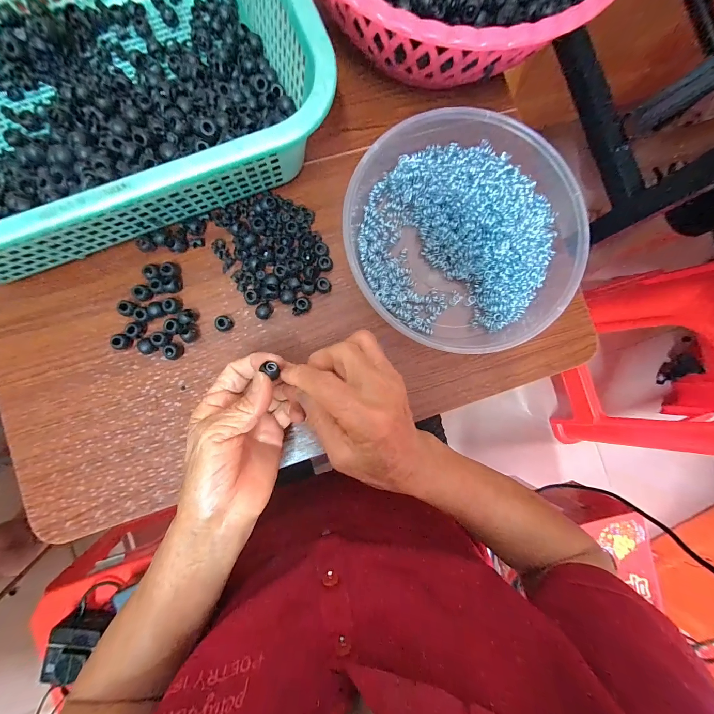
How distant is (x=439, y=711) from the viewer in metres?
0.151

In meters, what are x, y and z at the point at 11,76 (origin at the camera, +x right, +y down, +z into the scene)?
(-0.337, -0.274, 0.302)

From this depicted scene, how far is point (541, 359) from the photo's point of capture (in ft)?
1.059

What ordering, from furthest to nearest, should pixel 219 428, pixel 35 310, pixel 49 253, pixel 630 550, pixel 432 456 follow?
pixel 630 550
pixel 35 310
pixel 49 253
pixel 432 456
pixel 219 428

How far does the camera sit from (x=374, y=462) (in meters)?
0.203

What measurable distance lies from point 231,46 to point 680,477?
147.9cm

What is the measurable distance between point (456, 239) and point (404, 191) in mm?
72

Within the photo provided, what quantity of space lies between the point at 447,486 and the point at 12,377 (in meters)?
0.405

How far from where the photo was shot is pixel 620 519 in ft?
1.641

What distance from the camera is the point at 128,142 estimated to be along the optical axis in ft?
0.842

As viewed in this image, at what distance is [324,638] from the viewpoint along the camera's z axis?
0.678 feet

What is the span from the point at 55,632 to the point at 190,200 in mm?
703

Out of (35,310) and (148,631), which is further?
(35,310)

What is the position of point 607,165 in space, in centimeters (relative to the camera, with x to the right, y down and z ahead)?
(32.5, -24.9, 40.1)

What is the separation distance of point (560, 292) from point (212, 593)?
1.281 feet

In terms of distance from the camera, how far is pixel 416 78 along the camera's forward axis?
0.290 m

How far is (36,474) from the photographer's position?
0.286m

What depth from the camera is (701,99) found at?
313 millimetres

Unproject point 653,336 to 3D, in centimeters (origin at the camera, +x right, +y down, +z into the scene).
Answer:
(98.2, -6.9, 102.3)

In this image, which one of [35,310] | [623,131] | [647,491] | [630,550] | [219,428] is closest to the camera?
[219,428]

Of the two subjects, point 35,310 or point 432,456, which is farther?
point 35,310

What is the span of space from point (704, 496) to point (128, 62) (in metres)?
1.674

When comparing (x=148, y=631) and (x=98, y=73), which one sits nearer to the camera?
(x=148, y=631)
